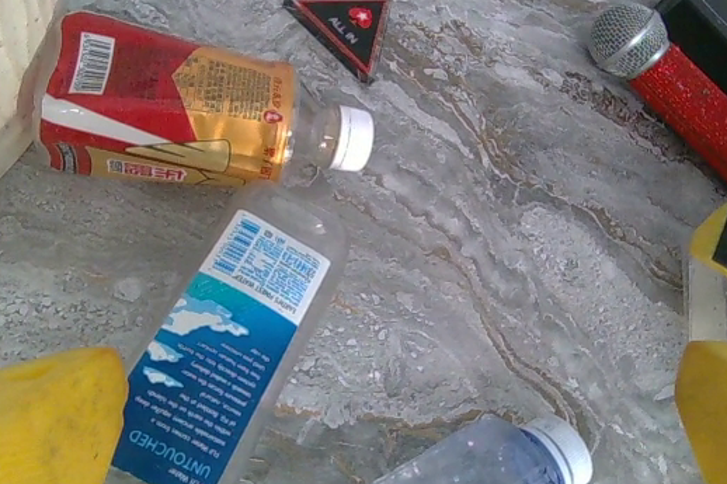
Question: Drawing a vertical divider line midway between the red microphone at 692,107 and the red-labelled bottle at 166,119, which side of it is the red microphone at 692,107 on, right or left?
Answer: right

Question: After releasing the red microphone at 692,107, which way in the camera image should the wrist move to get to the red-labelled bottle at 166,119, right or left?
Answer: left

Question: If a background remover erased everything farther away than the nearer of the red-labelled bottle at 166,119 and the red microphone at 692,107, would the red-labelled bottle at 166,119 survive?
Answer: yes

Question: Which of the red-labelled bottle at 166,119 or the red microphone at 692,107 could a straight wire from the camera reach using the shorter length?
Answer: the red-labelled bottle

